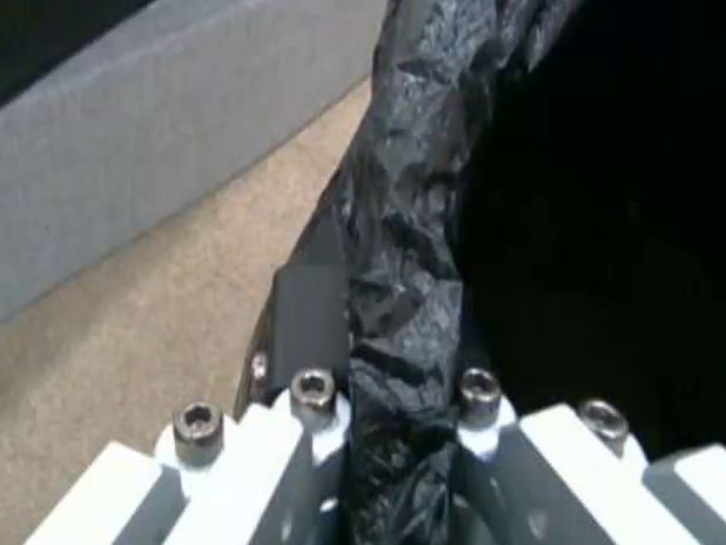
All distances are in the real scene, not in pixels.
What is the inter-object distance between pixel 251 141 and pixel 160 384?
240 millimetres

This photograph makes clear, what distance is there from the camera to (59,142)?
44.8 cm

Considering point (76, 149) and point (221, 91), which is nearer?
point (76, 149)

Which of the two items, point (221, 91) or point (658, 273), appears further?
point (221, 91)

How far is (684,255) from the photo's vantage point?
22.8cm

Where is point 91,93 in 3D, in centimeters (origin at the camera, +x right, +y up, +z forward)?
(-22.3, 11.1, 44.9)

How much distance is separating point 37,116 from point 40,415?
0.195 m

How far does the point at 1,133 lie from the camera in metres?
0.402

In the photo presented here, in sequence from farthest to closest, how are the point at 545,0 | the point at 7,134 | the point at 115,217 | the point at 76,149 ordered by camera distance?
the point at 115,217 > the point at 76,149 > the point at 7,134 > the point at 545,0

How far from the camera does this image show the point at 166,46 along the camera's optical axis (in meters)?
0.489

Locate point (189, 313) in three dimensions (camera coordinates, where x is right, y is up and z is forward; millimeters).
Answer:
(-173, -30, 562)

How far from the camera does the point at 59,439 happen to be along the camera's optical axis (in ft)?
1.536

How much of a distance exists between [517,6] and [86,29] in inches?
15.94

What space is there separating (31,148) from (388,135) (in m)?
0.422

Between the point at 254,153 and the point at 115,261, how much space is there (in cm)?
18.6

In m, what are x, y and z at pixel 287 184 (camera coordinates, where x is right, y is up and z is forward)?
(-0.091, 0.078, 0.677)

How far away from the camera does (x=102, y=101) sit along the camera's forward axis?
46.2 cm

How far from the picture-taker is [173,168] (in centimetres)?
57.2

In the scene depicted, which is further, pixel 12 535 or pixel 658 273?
pixel 12 535

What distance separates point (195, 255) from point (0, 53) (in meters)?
0.261

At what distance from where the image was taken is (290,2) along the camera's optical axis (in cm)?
58.9

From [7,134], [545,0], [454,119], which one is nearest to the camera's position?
[454,119]

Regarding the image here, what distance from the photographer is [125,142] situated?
0.505 metres
